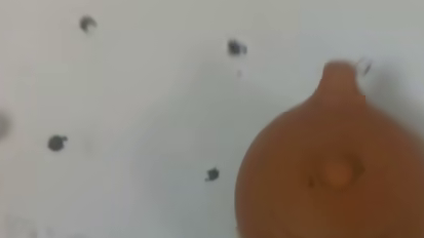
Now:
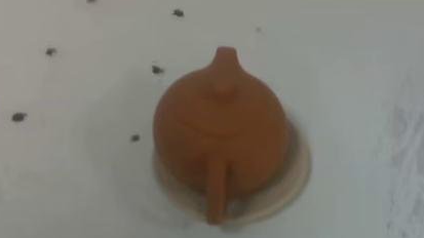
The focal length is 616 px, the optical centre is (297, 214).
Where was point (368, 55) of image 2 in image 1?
out of view
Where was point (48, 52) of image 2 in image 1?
[82, 25]
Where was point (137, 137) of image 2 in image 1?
[215, 174]
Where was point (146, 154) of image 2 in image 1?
[228, 203]
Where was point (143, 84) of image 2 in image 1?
[216, 77]
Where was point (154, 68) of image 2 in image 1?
[231, 45]
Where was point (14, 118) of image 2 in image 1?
[51, 145]
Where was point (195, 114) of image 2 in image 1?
[297, 213]
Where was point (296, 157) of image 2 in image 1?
out of view
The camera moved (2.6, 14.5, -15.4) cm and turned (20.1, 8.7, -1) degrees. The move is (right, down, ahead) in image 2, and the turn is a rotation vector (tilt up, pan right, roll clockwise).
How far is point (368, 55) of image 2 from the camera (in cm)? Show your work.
Match in image 1: out of view, so can't triangulate
Estimated depth ≈ 52.0 cm
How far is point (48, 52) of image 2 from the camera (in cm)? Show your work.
Match in image 1: (82, 25)
Lens distortion: small
Without the rotation = (82, 25) rotated by (-20.1, -8.7, 1) degrees = (-16, 238)
Parallax in y = 238 − 52 = 186 px
Pixels from centre = 238 − 214 = 24 px
Depth = (focal length × move down − pixels from centre × move ahead) / parallax = (616 × 14.5 − 24 × (-15.4)) / 186 = (8932 − (-369.6)) / 186 = 9301.6 / 186 = 50.0 cm
